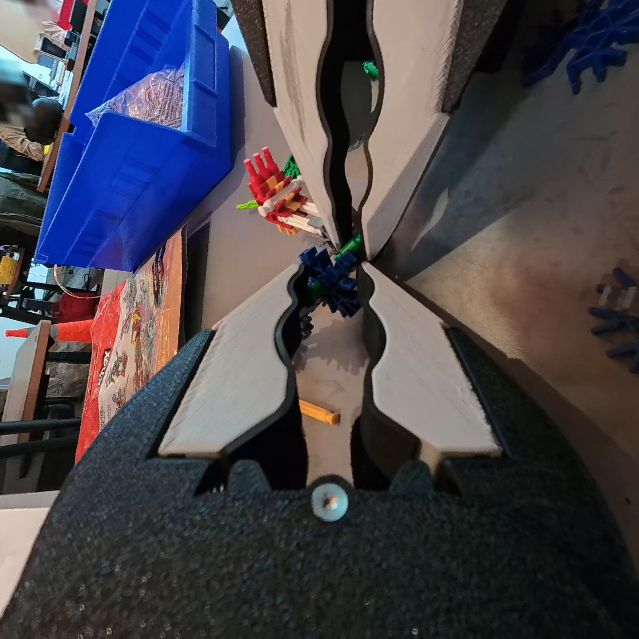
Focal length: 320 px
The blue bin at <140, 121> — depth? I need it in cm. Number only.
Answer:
23.4
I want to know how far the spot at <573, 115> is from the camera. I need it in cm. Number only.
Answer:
11.1
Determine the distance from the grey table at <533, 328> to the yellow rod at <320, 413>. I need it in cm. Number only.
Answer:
10.8
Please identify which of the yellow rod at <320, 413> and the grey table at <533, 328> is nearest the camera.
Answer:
grey table
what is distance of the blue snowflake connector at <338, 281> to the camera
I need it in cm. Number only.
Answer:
13.9
